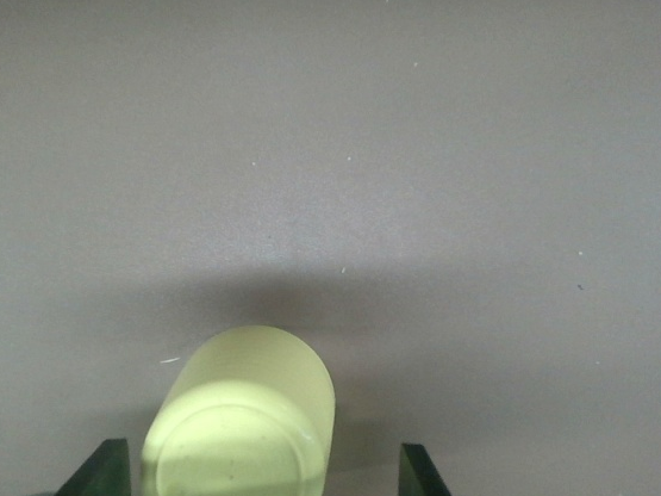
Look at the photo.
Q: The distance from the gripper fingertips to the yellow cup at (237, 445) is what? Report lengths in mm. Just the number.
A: 28
